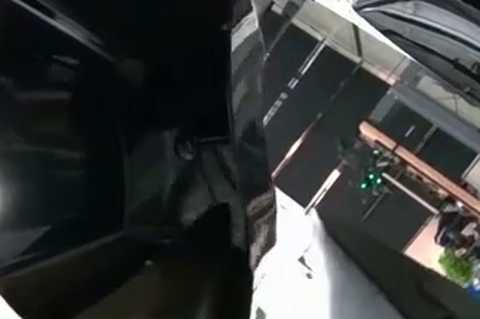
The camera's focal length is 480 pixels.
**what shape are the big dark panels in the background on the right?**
roughly rectangular

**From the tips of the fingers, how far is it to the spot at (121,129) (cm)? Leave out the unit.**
5.1

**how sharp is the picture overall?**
pretty soft and blurry

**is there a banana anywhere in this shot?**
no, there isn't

